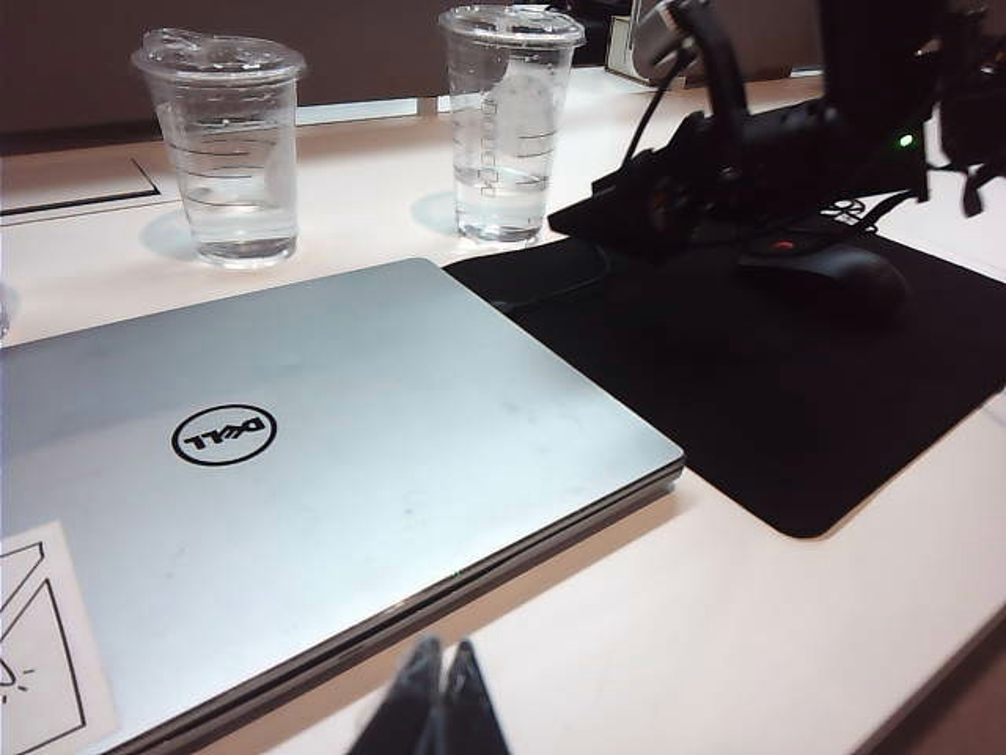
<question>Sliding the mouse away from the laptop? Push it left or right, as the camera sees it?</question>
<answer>Right.</answer>
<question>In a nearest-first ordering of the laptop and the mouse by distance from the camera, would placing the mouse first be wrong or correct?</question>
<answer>Wrong.</answer>
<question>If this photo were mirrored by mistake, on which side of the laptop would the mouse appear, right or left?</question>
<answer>Left.</answer>
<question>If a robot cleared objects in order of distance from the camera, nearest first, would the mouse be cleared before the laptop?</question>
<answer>No.</answer>
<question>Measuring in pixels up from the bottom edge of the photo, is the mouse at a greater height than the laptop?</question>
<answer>Yes.</answer>
